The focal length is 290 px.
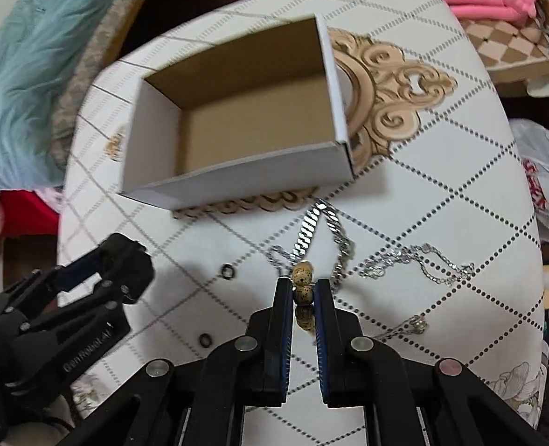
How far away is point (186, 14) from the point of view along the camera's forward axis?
3.445 ft

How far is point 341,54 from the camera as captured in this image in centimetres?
23.9

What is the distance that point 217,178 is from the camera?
7.74 inches

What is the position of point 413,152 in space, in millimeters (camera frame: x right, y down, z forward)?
(108, -55, 201)

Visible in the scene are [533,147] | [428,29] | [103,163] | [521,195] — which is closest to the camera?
[521,195]

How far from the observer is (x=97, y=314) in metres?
0.124

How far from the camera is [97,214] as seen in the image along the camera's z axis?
318 millimetres

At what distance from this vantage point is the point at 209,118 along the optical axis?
0.275m

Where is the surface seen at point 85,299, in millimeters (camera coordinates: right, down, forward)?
(-109, 44, 134)

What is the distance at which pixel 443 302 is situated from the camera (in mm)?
175

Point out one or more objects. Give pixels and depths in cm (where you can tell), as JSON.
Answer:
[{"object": "white plastic bag", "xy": [547, 172], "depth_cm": 34.6}, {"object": "tan bead bracelet", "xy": [305, 275]}]

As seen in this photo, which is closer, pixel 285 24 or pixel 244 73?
pixel 285 24

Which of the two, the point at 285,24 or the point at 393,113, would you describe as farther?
the point at 393,113

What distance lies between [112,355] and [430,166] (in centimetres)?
37.6

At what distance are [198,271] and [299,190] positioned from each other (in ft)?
0.372

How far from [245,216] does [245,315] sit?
0.082 meters

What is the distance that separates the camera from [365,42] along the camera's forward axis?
233 millimetres

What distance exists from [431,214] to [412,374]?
0.521ft
